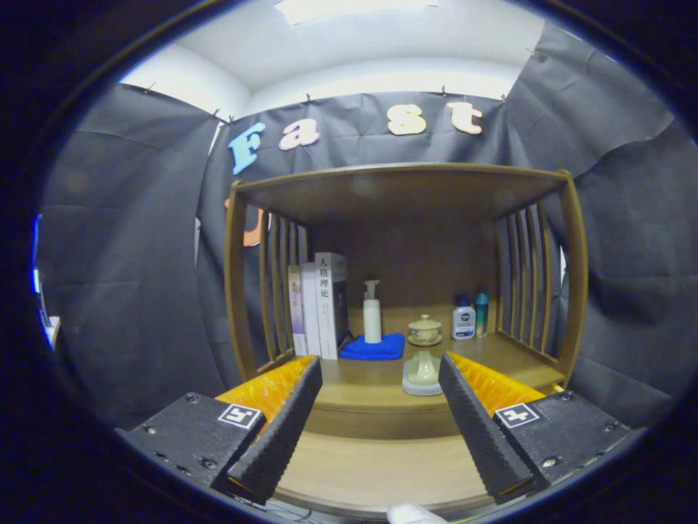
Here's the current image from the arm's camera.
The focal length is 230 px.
What's the camera's distance to point 547,371 (millimeters)? Answer: 249 millimeters.
Depth estimate for point 472,116, please. In millimeters, please. Answer: 867 millimeters.
Report the depth value at point 321,255. In millimeters, please. Answer: 486 millimeters.
which one closer to camera, point 267,287 or point 508,397? Answer: Point 508,397.
